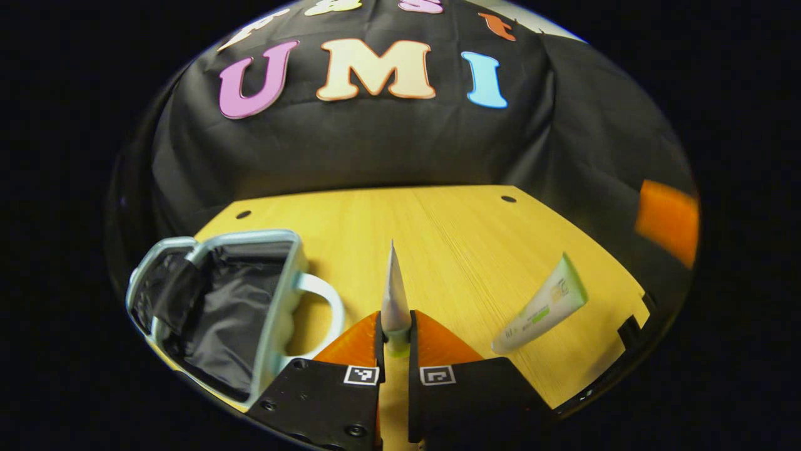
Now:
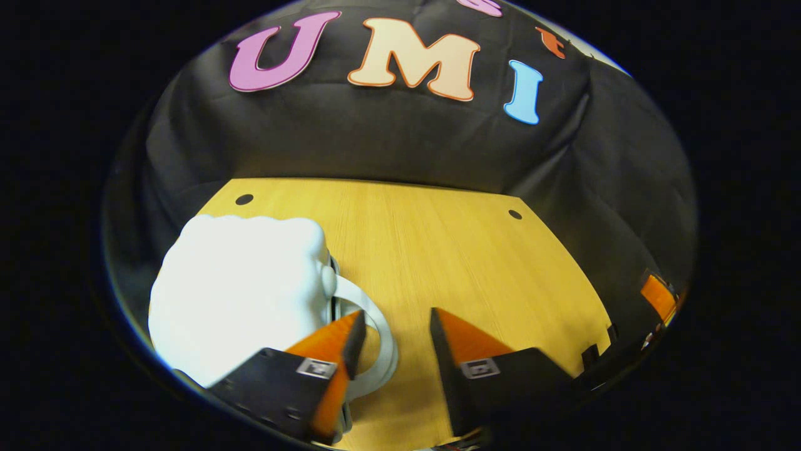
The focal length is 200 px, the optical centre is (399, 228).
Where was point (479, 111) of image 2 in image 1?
[444, 105]
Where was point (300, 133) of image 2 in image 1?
[286, 151]
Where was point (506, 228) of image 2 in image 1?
[501, 214]
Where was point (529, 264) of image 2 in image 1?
[530, 241]
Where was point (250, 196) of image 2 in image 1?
[249, 212]
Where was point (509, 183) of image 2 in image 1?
[498, 172]
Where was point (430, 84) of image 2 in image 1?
[391, 88]
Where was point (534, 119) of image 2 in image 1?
[502, 102]
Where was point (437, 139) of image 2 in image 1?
[411, 139]
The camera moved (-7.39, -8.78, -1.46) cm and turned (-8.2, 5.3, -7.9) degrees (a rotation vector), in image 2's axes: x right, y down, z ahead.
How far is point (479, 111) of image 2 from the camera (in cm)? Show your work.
Match in image 1: (444, 105)
Lens distortion: too large to triangulate
Depth by eye ≈ 45.6 cm
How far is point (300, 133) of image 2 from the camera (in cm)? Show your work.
Match in image 1: (286, 151)
Lens distortion: too large to triangulate
Depth by eye ≈ 43.3 cm
